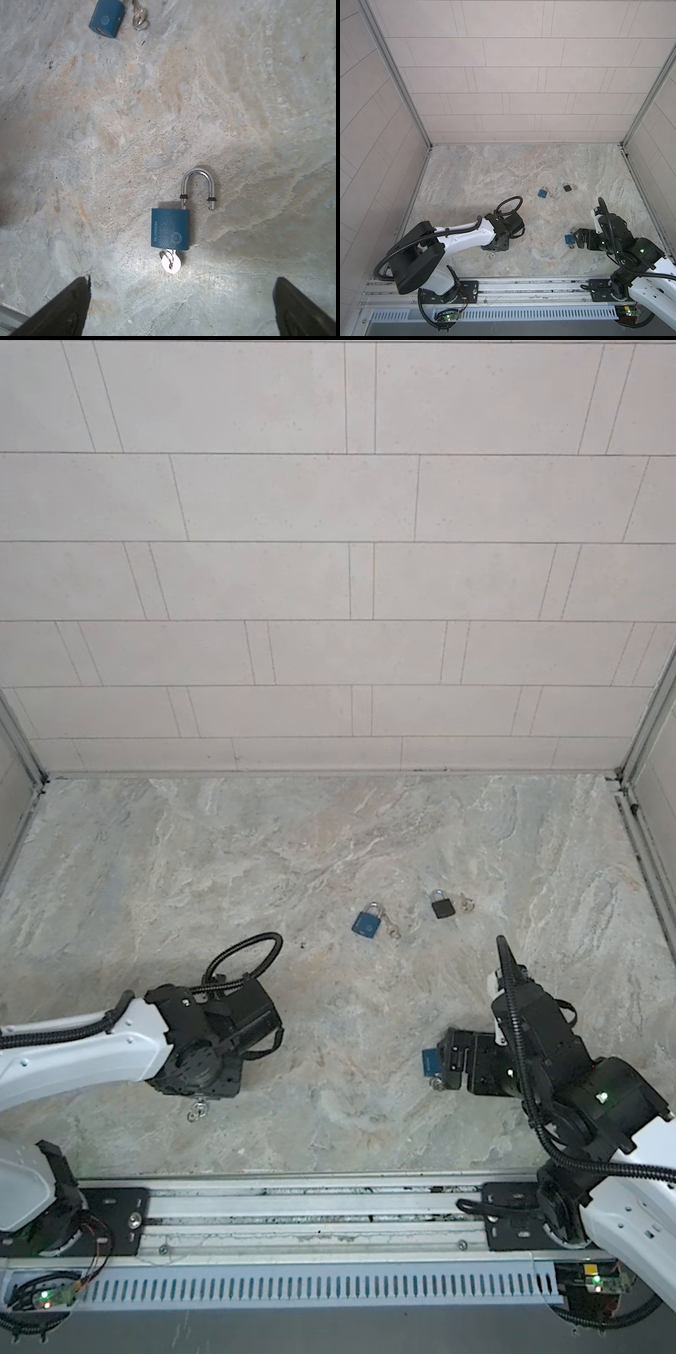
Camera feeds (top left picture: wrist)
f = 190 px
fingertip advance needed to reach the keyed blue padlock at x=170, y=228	7.6 cm
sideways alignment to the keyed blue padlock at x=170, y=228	left: 0.4 cm
